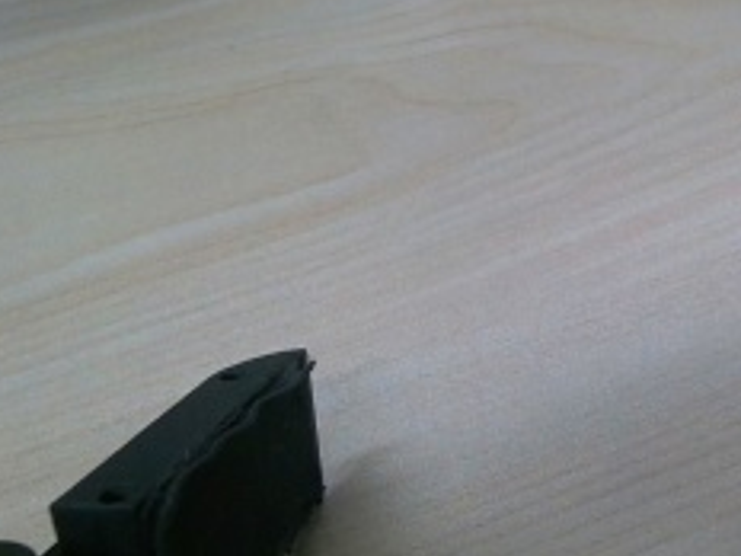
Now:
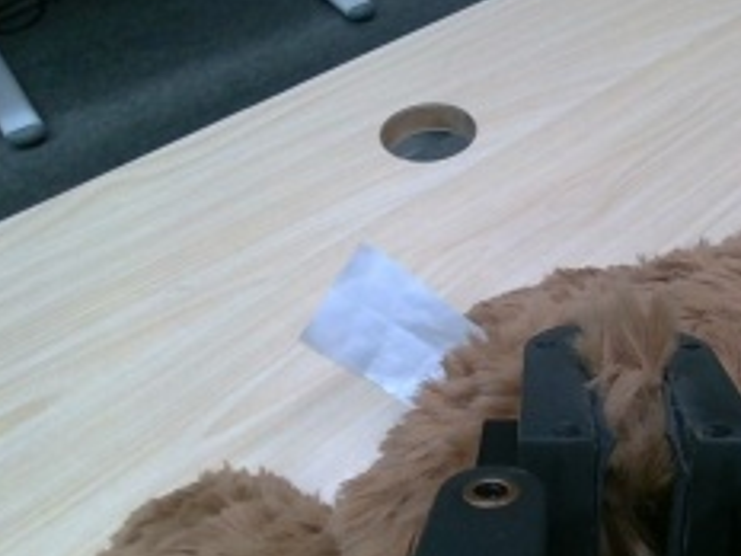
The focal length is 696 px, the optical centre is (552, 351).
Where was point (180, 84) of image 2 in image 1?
out of view
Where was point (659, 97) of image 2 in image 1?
out of view
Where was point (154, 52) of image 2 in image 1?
out of view
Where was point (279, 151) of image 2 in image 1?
out of view
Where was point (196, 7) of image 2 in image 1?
out of view
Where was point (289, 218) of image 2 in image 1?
out of view
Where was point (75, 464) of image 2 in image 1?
out of view
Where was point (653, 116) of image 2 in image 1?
out of view
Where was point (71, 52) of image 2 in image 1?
out of view
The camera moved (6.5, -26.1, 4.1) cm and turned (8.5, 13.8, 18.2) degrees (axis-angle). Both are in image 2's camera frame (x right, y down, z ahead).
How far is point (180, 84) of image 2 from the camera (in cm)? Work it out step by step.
In image 1: out of view, so can't triangulate
Estimated depth ≈ 150.8 cm
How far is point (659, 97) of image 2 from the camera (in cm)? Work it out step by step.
In image 1: out of view, so can't triangulate
Estimated depth ≈ 37.9 cm
